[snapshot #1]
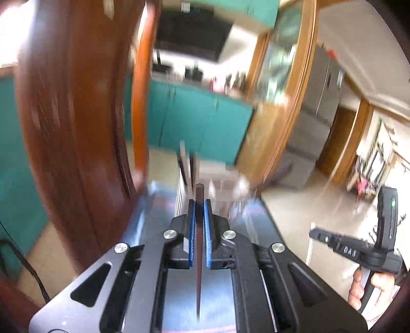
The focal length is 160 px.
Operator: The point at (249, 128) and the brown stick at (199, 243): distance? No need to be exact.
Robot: 5 ft
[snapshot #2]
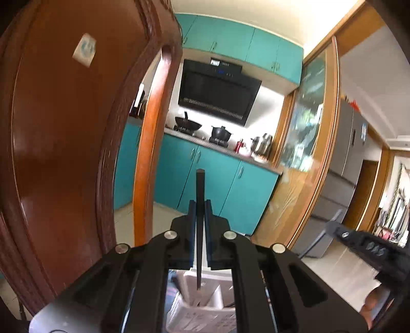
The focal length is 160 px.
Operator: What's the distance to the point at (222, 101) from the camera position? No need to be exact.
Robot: 6 ft
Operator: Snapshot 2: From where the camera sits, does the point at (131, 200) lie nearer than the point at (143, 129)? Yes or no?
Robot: No
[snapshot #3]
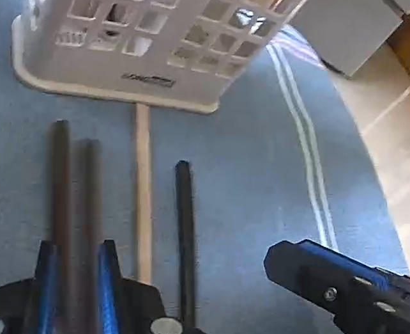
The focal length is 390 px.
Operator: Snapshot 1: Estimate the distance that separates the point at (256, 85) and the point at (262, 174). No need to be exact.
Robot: 4 ft
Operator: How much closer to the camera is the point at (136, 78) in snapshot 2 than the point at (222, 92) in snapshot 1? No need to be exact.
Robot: 4 ft
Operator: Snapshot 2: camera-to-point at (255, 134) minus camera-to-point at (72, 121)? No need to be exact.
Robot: 6 ft
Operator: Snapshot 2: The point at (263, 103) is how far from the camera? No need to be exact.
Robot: 6 ft
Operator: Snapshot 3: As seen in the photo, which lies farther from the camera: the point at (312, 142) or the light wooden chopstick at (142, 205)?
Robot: The point at (312, 142)
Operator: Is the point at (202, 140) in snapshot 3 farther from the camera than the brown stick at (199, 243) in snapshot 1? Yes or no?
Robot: Yes
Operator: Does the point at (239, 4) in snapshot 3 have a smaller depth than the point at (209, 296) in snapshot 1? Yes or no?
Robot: Yes
